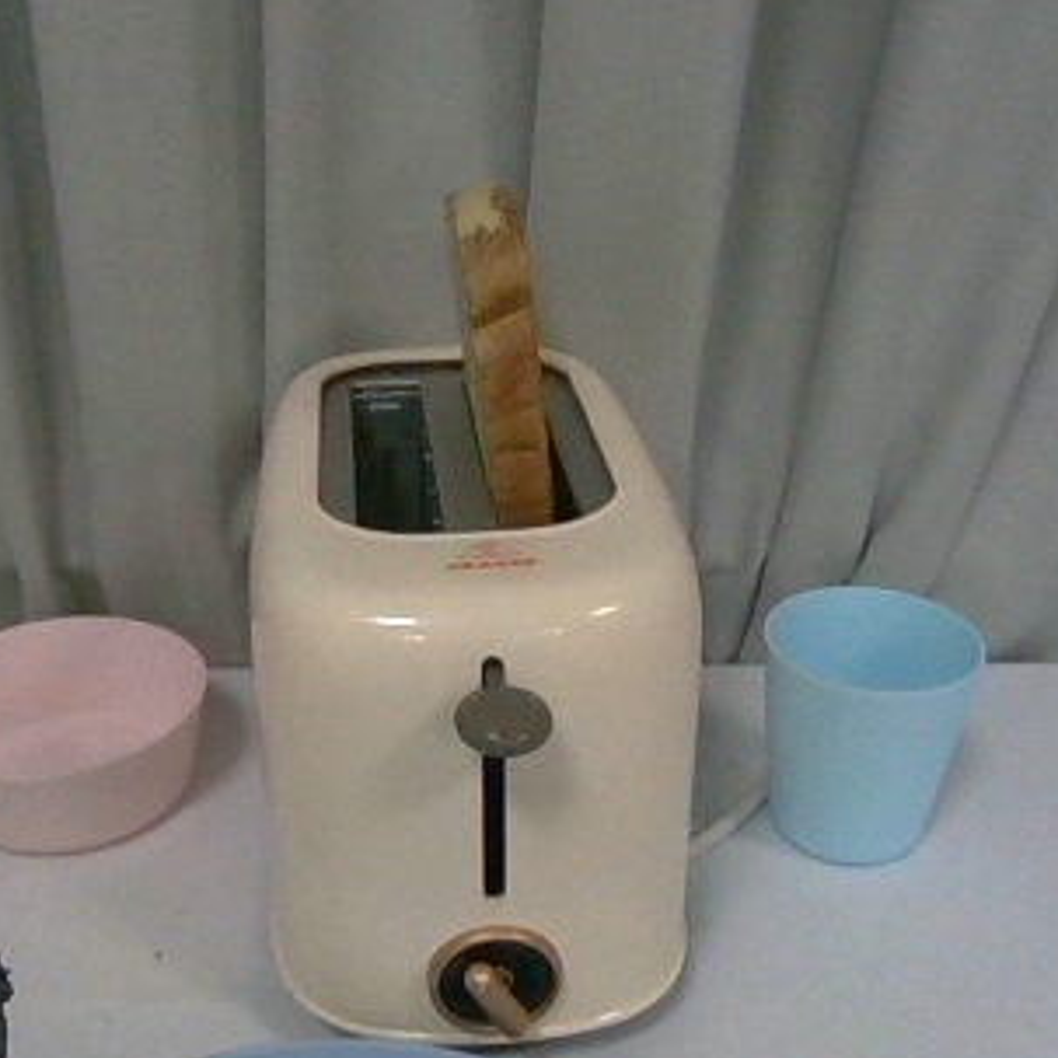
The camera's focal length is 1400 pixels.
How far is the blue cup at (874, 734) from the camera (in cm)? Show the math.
True size ≈ 10.3 cm
Endpoints: (874, 588), (874, 864)
Size in the image = 864 - 588 = 276 px
Distance = focal length * true size / size in the image = 1400 * 10.3 / 276 = 52.2 cm
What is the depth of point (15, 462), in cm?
57.1
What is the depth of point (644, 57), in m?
0.469
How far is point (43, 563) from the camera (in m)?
0.605
